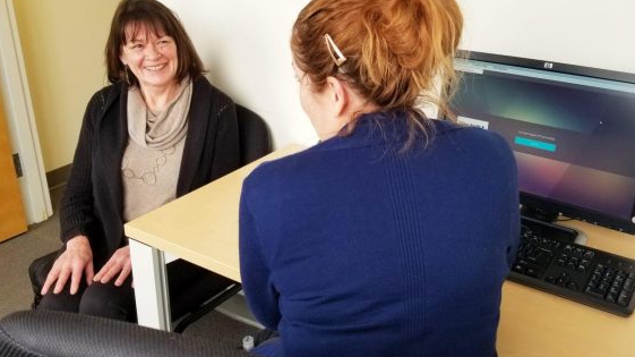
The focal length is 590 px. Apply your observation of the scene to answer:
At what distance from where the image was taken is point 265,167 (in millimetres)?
818

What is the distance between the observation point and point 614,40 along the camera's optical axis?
126 cm

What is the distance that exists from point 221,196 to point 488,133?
2.72ft

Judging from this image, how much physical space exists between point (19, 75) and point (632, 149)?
97.3 inches

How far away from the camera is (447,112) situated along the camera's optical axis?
1174mm

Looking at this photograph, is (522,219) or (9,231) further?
(9,231)

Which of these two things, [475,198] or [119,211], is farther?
[119,211]

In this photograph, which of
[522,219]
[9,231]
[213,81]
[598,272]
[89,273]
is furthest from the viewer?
[9,231]

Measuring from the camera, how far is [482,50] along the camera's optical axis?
143cm

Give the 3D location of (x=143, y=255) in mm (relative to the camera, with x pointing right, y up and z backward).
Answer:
(-408, -180, -1391)

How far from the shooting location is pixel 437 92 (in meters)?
1.04

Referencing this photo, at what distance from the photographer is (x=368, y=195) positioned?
0.76 m

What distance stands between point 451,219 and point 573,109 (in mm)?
609

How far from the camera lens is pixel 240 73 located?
192 cm

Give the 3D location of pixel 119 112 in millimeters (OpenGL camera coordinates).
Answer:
(-586, 194, -1759)

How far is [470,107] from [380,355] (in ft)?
2.38

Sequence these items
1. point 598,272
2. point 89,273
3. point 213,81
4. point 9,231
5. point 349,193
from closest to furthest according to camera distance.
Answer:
1. point 349,193
2. point 598,272
3. point 89,273
4. point 213,81
5. point 9,231

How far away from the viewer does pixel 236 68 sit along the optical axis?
1.92 metres

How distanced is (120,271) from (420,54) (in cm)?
116

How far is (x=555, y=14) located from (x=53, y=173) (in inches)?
106

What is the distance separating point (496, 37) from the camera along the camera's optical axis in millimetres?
1403

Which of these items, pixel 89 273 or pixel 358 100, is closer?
pixel 358 100

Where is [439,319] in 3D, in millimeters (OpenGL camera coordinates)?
(167, -192, -796)
